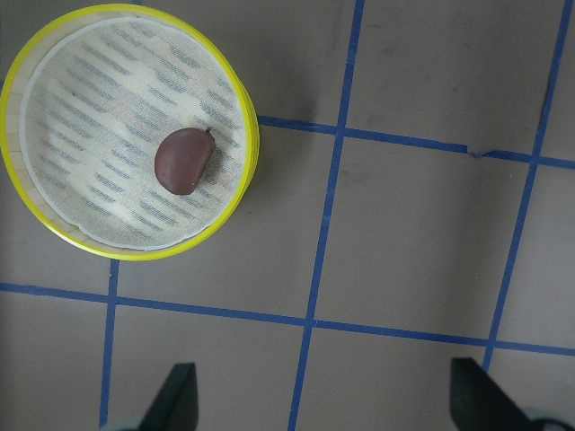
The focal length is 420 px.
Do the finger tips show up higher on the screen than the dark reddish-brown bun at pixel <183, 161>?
No.
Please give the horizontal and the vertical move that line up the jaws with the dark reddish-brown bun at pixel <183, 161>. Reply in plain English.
Shift 4.3 inches left and 3.2 inches up.
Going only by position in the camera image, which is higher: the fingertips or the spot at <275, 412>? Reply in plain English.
The fingertips are higher in the camera image.
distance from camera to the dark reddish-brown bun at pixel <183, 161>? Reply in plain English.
Looks like 14.9 inches.
